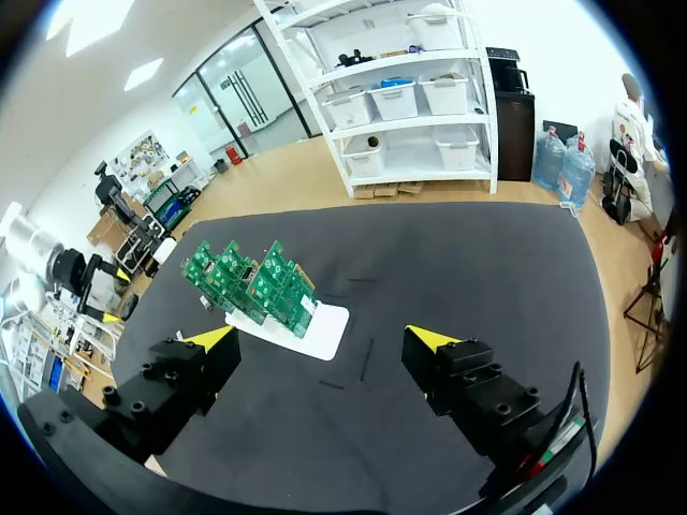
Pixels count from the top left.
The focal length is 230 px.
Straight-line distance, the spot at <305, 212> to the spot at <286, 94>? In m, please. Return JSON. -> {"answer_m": 3.33}
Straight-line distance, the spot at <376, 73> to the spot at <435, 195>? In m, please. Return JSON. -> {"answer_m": 1.04}
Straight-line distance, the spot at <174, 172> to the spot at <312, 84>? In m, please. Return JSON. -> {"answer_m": 3.78}
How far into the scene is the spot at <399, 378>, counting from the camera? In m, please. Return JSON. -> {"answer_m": 0.22}
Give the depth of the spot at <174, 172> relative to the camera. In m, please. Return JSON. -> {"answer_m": 3.52}
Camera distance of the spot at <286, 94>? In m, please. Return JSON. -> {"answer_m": 2.86}
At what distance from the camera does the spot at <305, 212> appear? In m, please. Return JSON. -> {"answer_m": 0.52}
